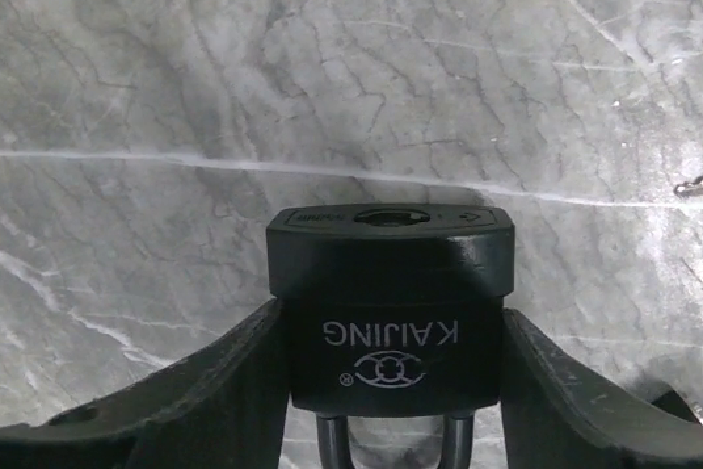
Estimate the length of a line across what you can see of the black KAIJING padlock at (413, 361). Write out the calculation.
True span ≈ 4.9 cm
Edge pixels: (290, 361), (499, 361)
Span in pixels = 499 - 290 = 209 px
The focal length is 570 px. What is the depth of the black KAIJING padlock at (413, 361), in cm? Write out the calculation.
Depth = focal length * true span / span in pixels = 570 * 4.9 / 209 = 13.4 cm
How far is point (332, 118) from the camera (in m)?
0.144
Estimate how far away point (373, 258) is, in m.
0.121
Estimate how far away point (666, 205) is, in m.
0.153
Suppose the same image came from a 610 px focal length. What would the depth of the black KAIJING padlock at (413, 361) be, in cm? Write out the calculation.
Depth = focal length * true span / span in pixels = 610 * 4.9 / 209 = 14.3 cm
